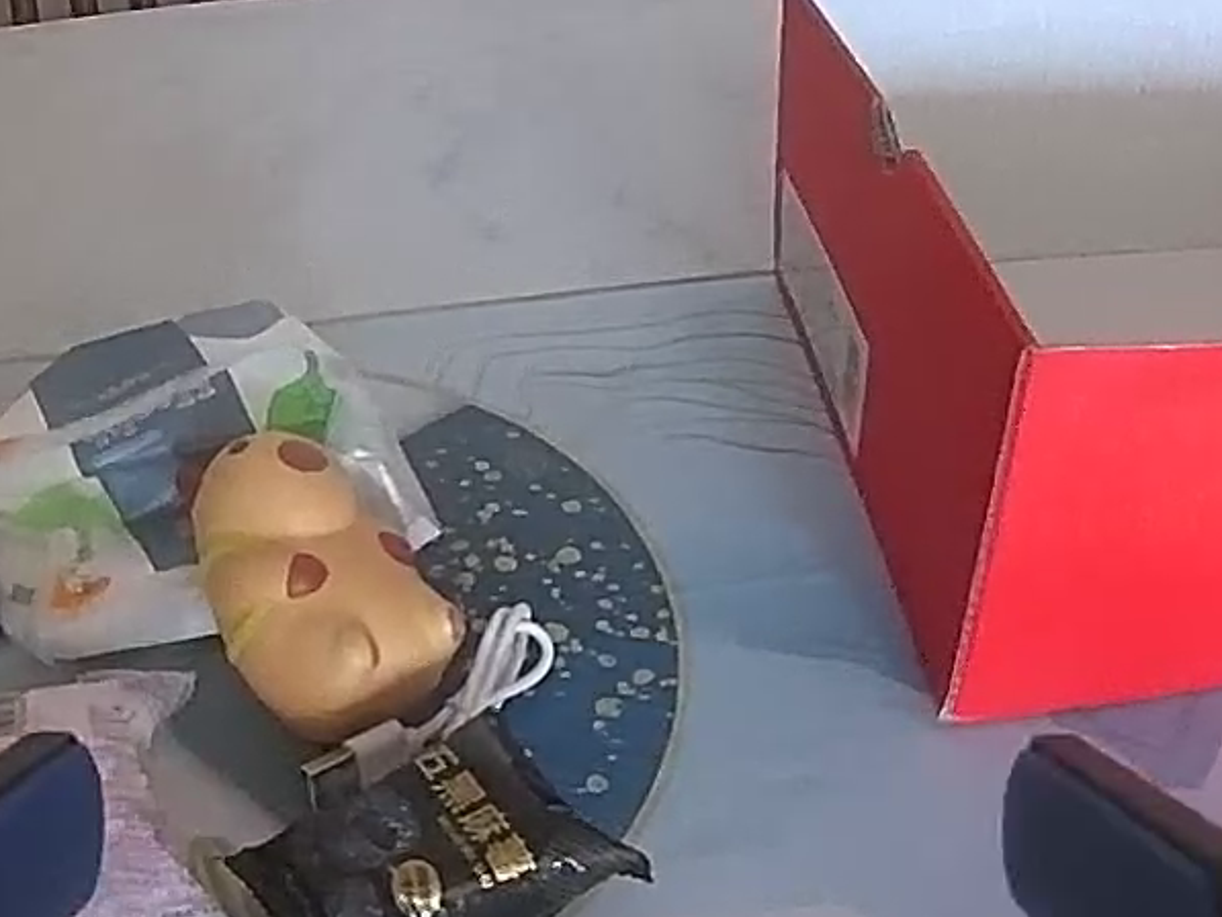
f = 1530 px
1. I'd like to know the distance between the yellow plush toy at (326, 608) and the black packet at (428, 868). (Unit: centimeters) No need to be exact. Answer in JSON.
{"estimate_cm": 7}
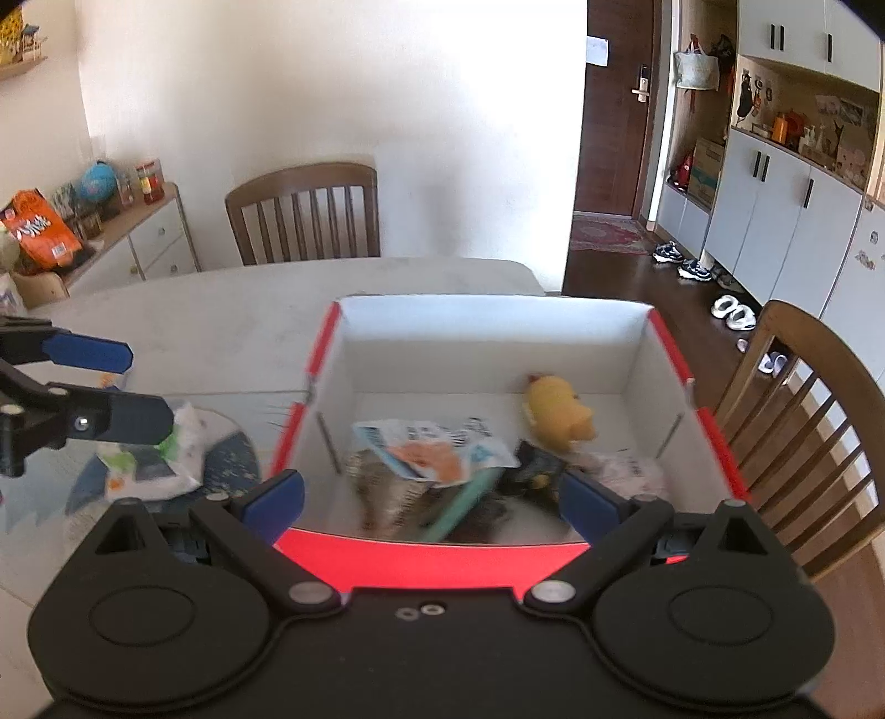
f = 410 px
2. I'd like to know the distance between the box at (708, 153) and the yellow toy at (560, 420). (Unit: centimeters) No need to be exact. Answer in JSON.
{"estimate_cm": 247}
